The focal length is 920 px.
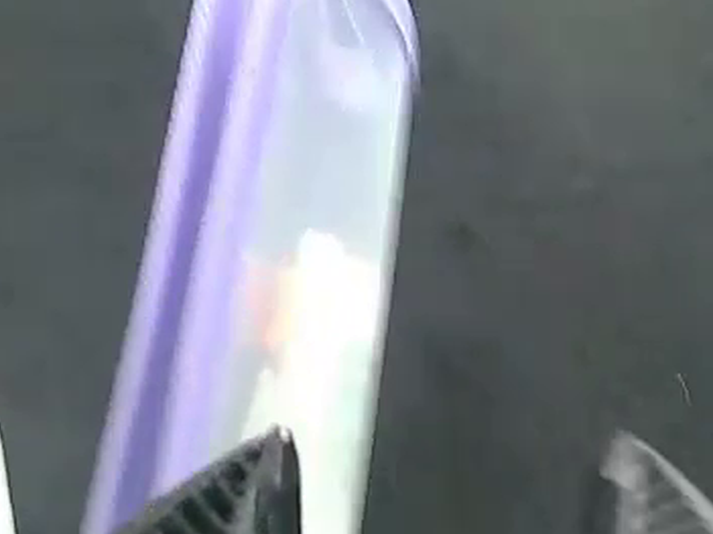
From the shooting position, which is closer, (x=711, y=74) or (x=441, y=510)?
(x=441, y=510)

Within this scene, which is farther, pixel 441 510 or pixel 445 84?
pixel 445 84

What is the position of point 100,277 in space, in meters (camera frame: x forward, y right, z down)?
(0.369, -0.103, 0.004)

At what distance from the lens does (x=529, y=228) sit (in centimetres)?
42.7

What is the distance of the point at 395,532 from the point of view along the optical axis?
32.6cm

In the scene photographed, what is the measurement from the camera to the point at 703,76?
51.8cm

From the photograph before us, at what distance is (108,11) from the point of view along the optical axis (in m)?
0.462

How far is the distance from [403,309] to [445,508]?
0.089 metres

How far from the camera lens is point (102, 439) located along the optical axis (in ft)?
1.076

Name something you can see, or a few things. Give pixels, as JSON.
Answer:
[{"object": "pouch", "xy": [303, 218]}]

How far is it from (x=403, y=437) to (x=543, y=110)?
0.208 metres

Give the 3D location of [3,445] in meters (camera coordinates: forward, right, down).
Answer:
(0.320, -0.124, 0.063)

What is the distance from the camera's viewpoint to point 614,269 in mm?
421

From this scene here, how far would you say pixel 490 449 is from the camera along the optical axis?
353mm

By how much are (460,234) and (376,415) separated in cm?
10.4

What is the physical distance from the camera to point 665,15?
1.787ft

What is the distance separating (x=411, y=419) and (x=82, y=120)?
20.0cm
